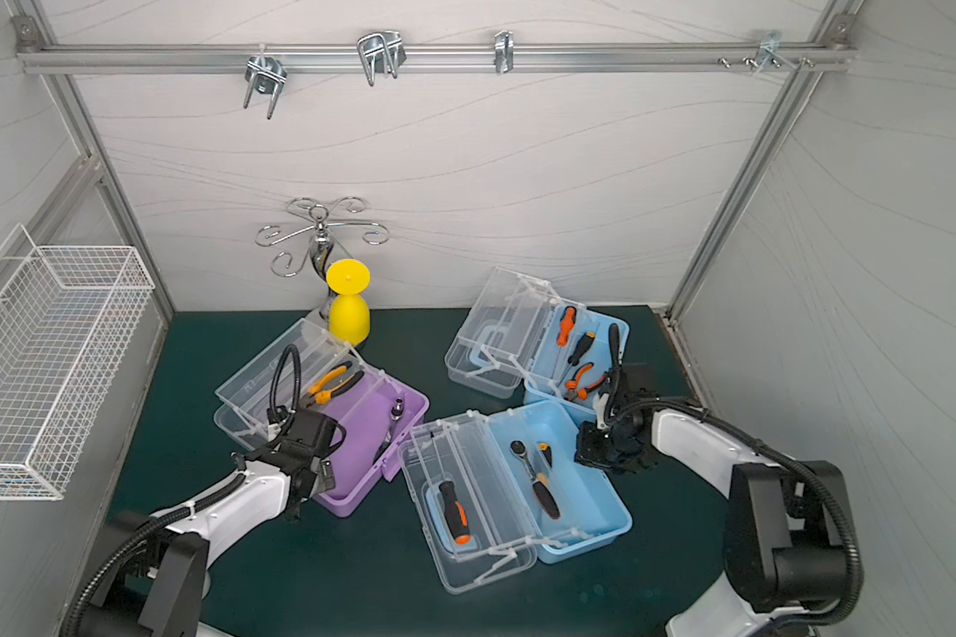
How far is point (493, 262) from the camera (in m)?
1.160
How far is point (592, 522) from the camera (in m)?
0.930
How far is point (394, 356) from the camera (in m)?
1.085
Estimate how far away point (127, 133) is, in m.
0.928
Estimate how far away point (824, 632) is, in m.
0.855
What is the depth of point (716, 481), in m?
0.574
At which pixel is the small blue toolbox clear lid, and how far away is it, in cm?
(499, 347), 103.8 cm
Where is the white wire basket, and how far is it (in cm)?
(28, 359), 73.2 cm
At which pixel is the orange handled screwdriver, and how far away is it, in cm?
(570, 317), 110.6 cm
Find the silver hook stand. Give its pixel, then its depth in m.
(314, 242), 0.965 m
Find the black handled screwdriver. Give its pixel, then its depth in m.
(584, 344), 1.160 m
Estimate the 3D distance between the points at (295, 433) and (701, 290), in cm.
97.9
